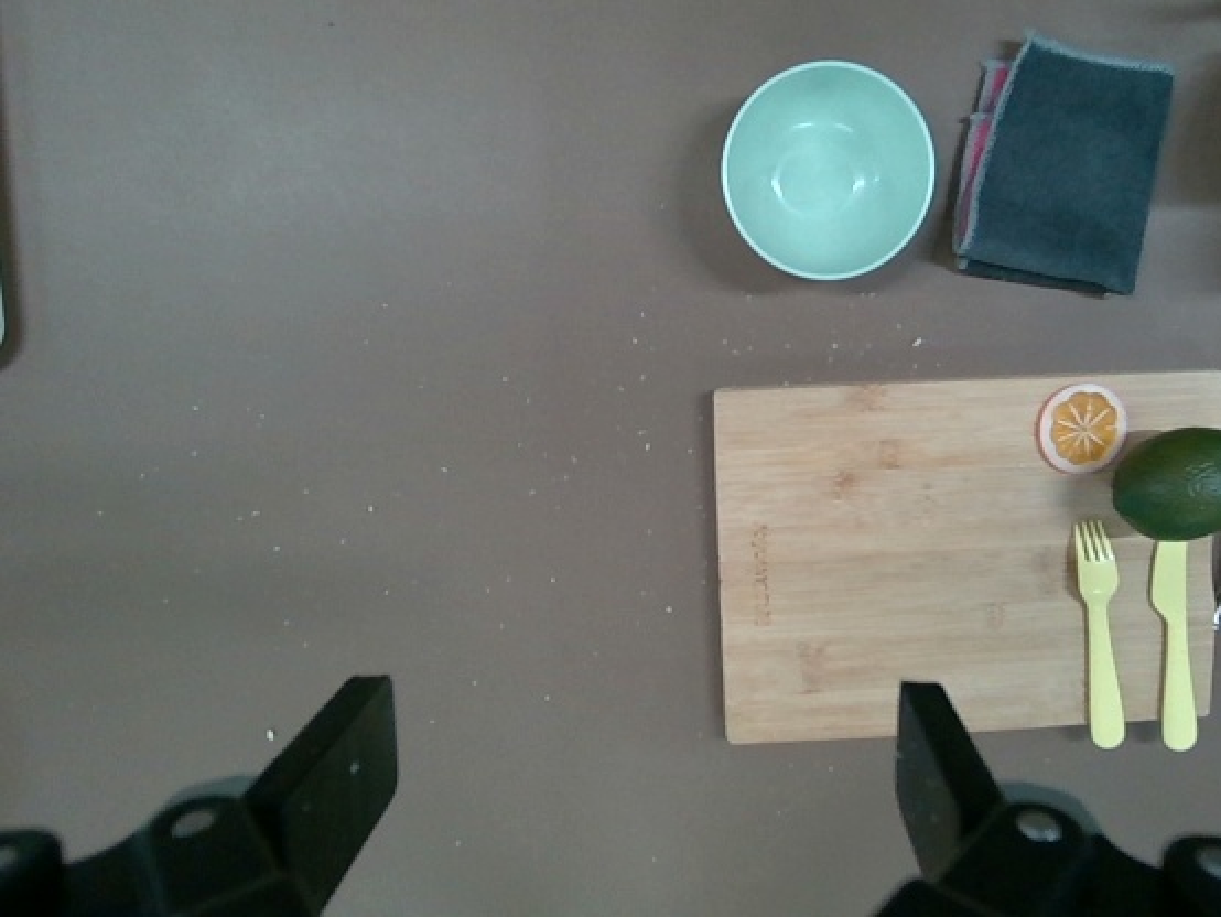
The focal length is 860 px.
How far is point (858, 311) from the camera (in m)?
0.542
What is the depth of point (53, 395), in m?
0.537
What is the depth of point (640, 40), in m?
0.517
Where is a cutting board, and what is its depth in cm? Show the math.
Pixel: (893, 519)
Edge pixels: (969, 379), (983, 731)
Apparent span = sqrt((983 - 969)**2 + (731 - 379)**2) = 352 px
Actual span ~ 23.8 cm
Depth = focal length * actual span / apparent span = 860 * 23.8 / 352 = 58.1 cm
